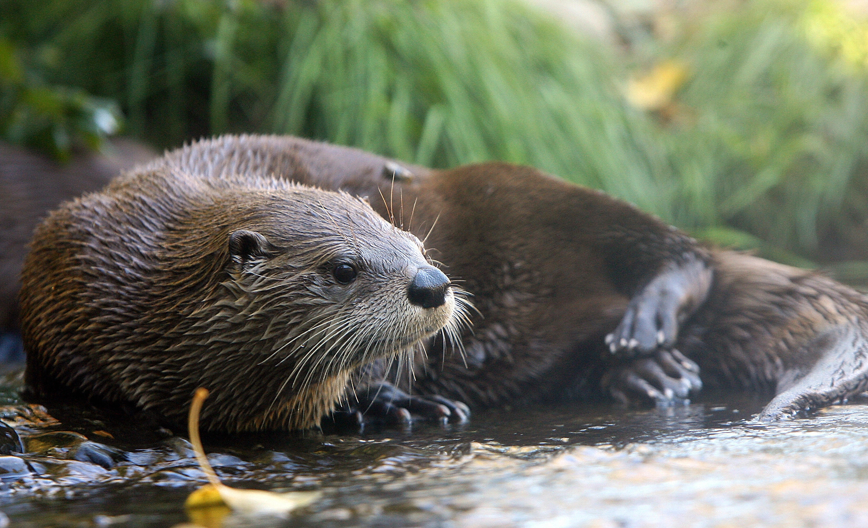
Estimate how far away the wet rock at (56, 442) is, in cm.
385.0
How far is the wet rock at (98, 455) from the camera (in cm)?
383.8
